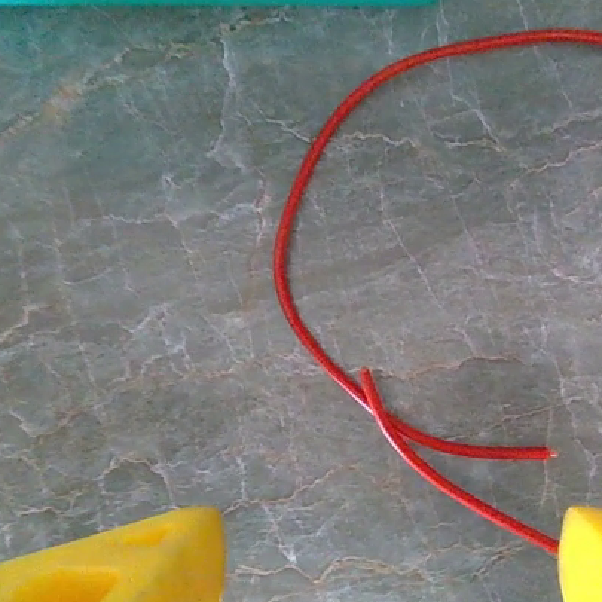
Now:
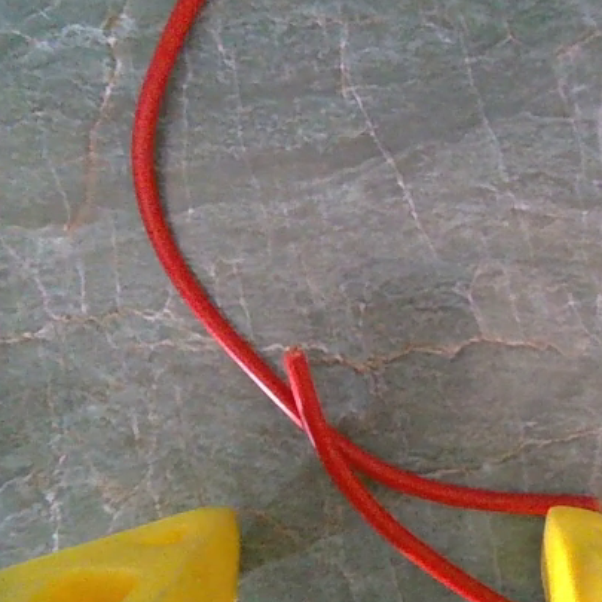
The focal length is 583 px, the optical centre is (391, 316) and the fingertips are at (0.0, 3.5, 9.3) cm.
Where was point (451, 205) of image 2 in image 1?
[449, 281]
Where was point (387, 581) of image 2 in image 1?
[427, 504]
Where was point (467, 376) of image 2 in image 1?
[466, 379]
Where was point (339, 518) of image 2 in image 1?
[397, 467]
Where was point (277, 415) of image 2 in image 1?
[358, 408]
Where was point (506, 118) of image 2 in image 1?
[478, 227]
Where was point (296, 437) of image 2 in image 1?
[369, 421]
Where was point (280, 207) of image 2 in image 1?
[353, 290]
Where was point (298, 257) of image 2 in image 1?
[364, 318]
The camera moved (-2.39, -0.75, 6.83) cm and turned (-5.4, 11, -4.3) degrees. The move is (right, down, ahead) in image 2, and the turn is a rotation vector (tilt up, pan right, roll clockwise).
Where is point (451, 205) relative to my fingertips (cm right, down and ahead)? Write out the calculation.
Match in image 1: (449, 281)
Lens distortion: small
Without the rotation = (449, 281) rotated by (5.4, -11, 4.3) degrees = (341, 226)
Shift in x = 341 - 451 = -110 px
Pixels from centre = 341 - 391 = -50 px
Depth = (focal length · move right - pixels from centre · move ahead) / shift = (583 · (-2.39) - (-50) · 6.83) / (-110) = (-1393.37 - (-341.5)) / (-110) = -1051.87 / (-110) = 9.6 cm
Right of the camera = (x - centre x) · depth / focal length = (451 - 391) · 9.6 / 583 = 1.0 cm
Down from the camera = (y - centre y) · depth / focal length = (205 - 316) · 9.6 / 583 = -1.8 cm
Offset = (right, down, depth) - fingertips = (1.0, -1.8, 9.6) - (0.0, 3.5, 9.3) = (1.0, -5.3, 0.3) cm
Would the fingertips close on that exact spot? no
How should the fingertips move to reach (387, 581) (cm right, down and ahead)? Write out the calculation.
Match in image 1: (427, 504)
Lens distortion: small
Without the rotation = (427, 504) rotated by (5.4, -11, 4.3) degrees = (303, 444)
Shift in y = 444 - 581 = -137 px
Pixels from centre = 444 - 316 = 128 px
Depth = (focal length · move down - pixels from centre · move ahead) / shift = (583 · (-0.75) - 128 · 6.83) / (-137) = (-437.25 - 874.24) / (-137) = -1311.49 / (-137) = 9.6 cm
Right of the camera = (x - centre x) · depth / focal length = (387 - 391) · 9.6 / 583 = -0.1 cm
Down from the camera = (y - centre y) · depth / focal length = (581 - 316) · 9.6 / 583 = 4.4 cm
Offset = (right, down, depth) - fingertips = (-0.1, 4.4, 9.6) - (0.0, 3.5, 9.3) = (-0.1, 0.9, 0.3) cm
Would the fingertips close on that exact spot? yes
